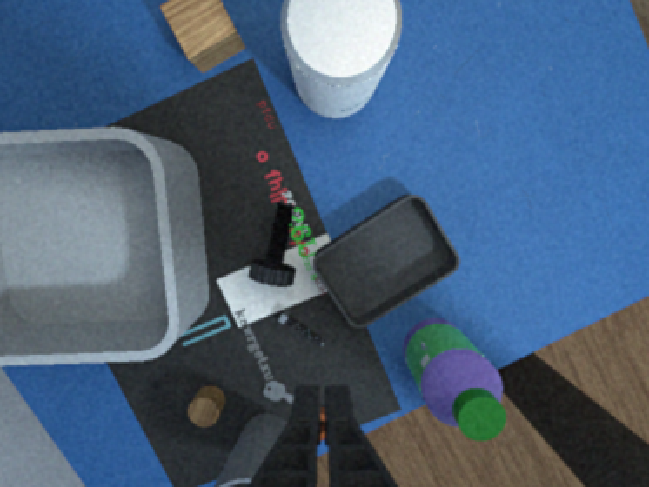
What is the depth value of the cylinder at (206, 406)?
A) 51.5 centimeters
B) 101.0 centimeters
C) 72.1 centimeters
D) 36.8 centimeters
D
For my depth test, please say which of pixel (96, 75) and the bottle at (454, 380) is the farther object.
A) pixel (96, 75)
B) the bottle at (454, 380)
A
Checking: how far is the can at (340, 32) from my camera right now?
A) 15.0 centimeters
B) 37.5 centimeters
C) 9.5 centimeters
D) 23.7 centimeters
D
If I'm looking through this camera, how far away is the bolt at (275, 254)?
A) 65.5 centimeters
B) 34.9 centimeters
B
